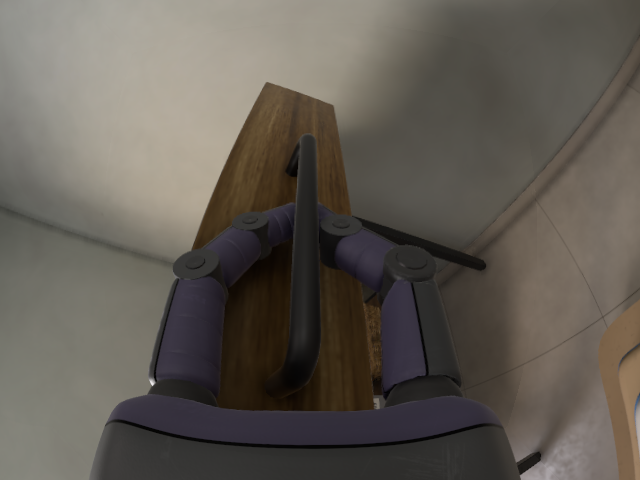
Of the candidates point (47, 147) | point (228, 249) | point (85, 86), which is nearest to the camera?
point (228, 249)

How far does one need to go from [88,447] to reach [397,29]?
56.52 inches

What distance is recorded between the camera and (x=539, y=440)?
19.87 inches

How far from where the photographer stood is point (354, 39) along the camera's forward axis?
482mm

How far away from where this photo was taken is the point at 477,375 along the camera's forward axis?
2.791 ft

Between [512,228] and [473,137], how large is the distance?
0.457 m

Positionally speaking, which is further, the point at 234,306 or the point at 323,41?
the point at 323,41

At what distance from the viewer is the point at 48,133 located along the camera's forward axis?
544 mm

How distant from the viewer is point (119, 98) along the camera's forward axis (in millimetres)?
528

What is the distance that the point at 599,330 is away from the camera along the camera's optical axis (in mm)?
469

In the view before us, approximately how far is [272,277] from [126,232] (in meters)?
1.074

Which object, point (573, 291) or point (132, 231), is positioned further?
point (132, 231)

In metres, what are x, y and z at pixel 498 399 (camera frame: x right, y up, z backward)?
(0.631, -0.564, -0.722)

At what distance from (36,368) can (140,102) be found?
0.964 meters

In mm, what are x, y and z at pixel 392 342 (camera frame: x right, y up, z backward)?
(19, -27, -68)

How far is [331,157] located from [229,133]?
0.527m

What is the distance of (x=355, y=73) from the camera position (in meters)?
0.544

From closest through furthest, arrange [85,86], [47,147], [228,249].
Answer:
[228,249], [85,86], [47,147]

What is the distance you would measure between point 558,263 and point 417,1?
85.7 centimetres

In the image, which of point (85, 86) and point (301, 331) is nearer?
point (301, 331)

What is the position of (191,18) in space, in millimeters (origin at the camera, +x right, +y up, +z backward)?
(-277, 478, -417)

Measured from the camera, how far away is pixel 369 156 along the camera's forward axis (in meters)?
0.715

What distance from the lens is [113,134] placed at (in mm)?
603
